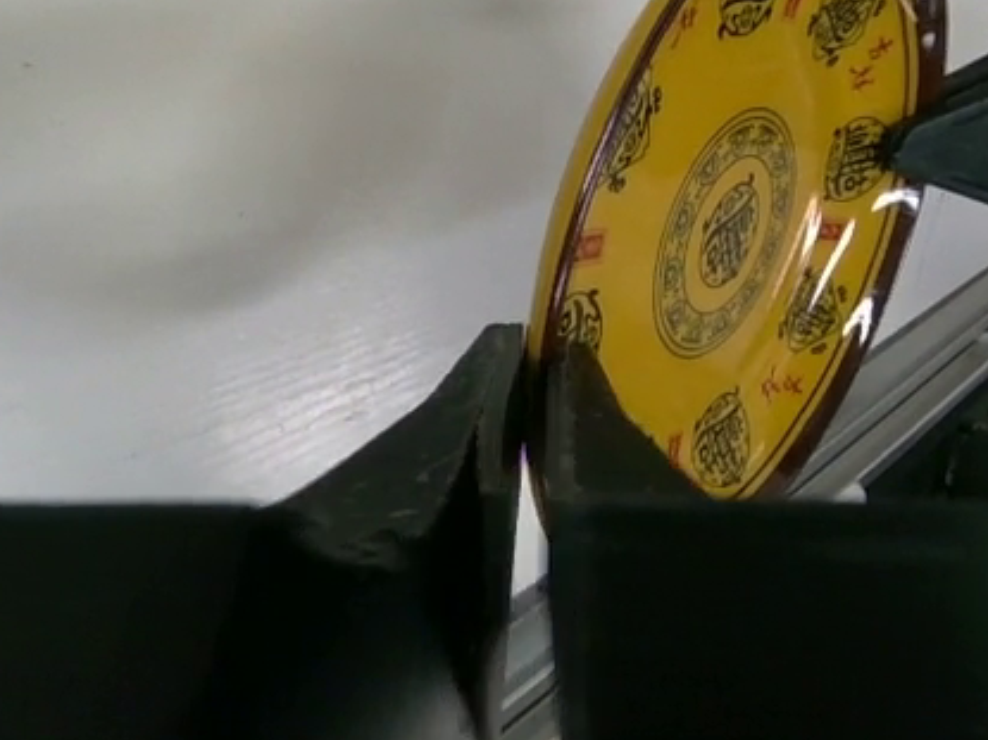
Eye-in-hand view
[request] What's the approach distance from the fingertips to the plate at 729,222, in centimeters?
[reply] 5.1
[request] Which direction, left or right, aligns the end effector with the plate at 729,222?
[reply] right
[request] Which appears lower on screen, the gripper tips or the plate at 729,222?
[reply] the gripper tips
